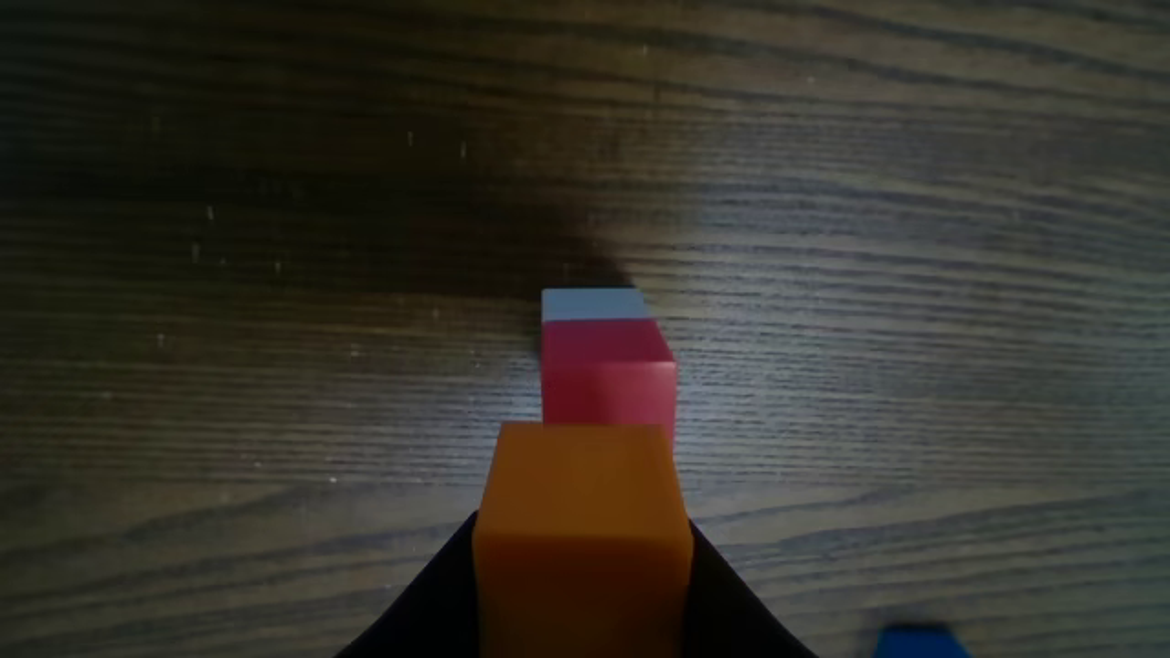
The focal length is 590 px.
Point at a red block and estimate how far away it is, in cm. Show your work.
Location: (613, 373)
Edges: (543, 381), (675, 381)
Apparent size = 675 - 543 = 132 px
Real size ≈ 2.5 cm
Distance = focal length * real size / apparent size = 590 * 2.5 / 132 = 11.2 cm
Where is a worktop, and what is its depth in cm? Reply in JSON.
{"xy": [914, 218], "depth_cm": 15.8}
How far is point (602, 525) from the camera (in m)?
0.076
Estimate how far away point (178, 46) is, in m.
0.136
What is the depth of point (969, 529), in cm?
19.3
